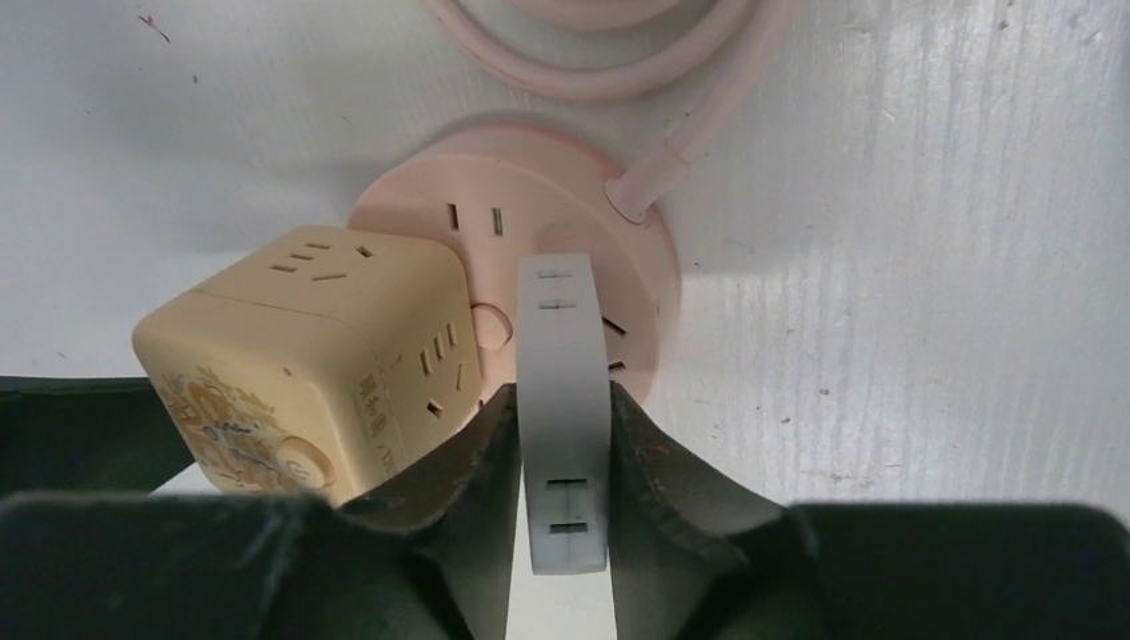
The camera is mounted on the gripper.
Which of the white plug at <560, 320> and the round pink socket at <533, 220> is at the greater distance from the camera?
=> The round pink socket is the more distant one.
